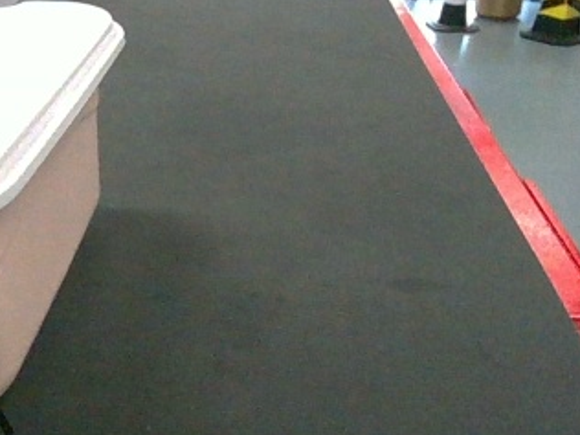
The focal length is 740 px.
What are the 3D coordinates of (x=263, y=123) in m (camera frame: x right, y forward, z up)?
(-0.031, 0.830, 0.104)

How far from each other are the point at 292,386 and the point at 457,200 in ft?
0.99

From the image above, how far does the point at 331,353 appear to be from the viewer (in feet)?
1.53

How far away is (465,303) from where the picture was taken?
1.722ft

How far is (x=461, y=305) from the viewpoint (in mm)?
522

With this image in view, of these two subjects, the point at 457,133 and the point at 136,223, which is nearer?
the point at 136,223

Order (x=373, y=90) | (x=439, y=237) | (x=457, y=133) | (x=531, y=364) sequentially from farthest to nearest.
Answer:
1. (x=373, y=90)
2. (x=457, y=133)
3. (x=439, y=237)
4. (x=531, y=364)

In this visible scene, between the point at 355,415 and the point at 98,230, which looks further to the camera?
the point at 98,230

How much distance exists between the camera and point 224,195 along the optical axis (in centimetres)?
66.4

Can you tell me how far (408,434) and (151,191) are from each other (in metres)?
0.35

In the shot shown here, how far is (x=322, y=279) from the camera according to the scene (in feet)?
1.78

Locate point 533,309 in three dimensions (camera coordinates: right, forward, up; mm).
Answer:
(169, 525, -65)

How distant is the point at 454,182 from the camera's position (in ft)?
2.33

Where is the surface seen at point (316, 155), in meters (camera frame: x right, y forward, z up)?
(0.026, 0.755, 0.062)

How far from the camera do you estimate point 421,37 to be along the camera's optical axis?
3.841 ft

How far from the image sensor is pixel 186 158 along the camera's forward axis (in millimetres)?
734

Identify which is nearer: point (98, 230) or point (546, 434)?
point (546, 434)

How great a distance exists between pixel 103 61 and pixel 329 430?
27.2 cm

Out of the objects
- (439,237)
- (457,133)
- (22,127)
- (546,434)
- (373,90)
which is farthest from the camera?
(373,90)

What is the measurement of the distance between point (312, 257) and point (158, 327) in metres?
0.14

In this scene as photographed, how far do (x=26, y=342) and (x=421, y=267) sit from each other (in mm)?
298

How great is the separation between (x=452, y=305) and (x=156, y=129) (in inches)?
16.27

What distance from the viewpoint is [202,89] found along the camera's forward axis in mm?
927
